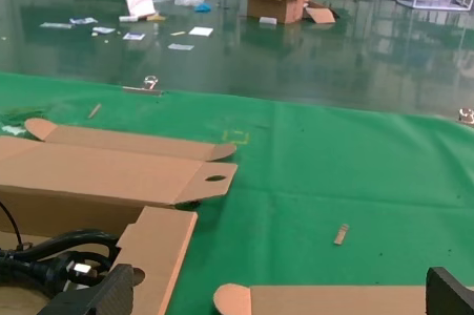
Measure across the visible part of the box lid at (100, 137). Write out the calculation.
True size ~ 29.2 cm
Endpoints: (26, 128), (230, 155)
Apparent size = sqrt((230 - 26)**2 + (155 - 128)**2) = 206 px
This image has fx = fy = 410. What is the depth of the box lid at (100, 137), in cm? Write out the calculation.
Depth = focal length * true size / apparent size = 410 * 29.2 / 206 = 58.1 cm
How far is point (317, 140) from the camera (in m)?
0.638
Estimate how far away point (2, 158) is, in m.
0.480
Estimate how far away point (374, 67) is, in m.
3.327
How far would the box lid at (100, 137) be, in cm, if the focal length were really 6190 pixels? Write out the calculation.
Depth = focal length * true size / apparent size = 6190 * 29.2 / 206 = 877.4 cm
